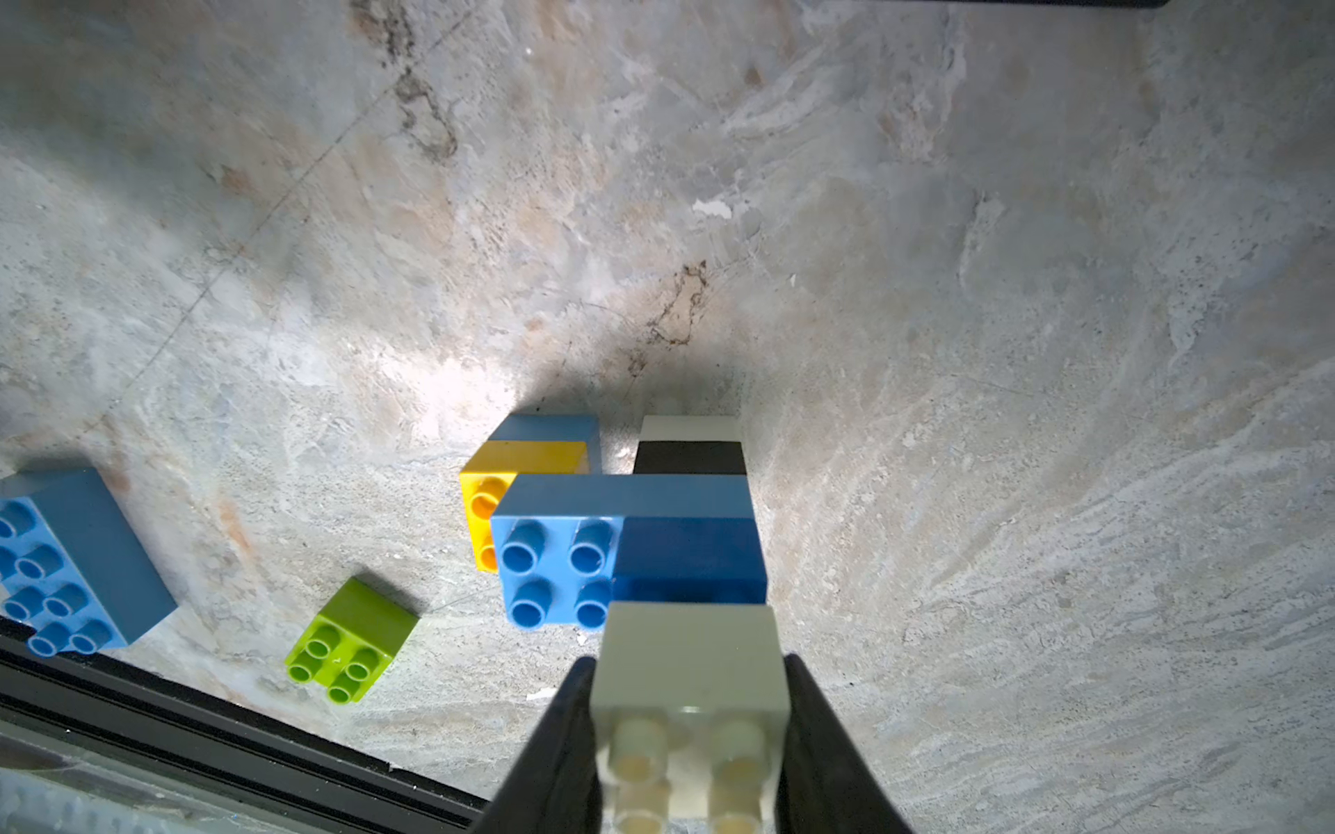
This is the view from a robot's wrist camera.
From the half-built giraffe @ <621, 534>, how far is the lime-green brick @ <350, 643>?
15.3 cm

Am I right that the lime-green brick @ <350, 643> is wider than 4.5 cm? (Y/N)
N

Could you figure out which of the half-built giraffe @ <621, 534> and the lime-green brick @ <350, 643> is farther away?
the lime-green brick

